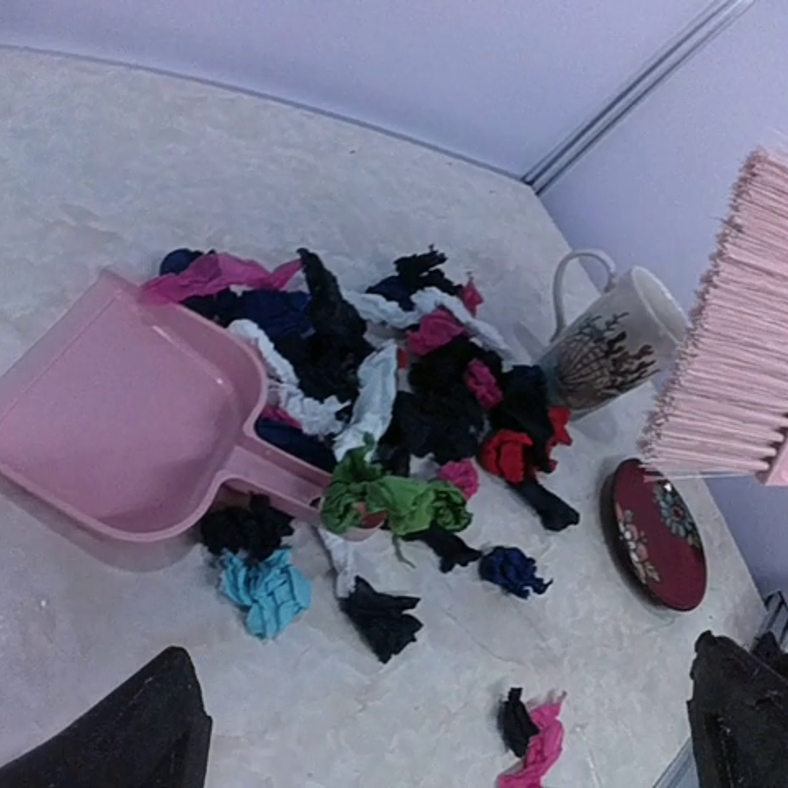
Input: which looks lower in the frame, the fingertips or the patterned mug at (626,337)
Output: The fingertips.
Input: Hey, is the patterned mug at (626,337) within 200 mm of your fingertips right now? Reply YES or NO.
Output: NO
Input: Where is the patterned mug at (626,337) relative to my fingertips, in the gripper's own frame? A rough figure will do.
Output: Right: 0.15 m, down: 0.07 m, forward: 0.37 m.
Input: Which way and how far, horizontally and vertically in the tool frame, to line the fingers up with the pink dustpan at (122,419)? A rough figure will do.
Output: Left: 0.16 m, down: 0.04 m.
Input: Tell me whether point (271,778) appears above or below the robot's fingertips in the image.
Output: Below.
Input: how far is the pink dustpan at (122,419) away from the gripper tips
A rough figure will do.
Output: Approximately 0.24 m.
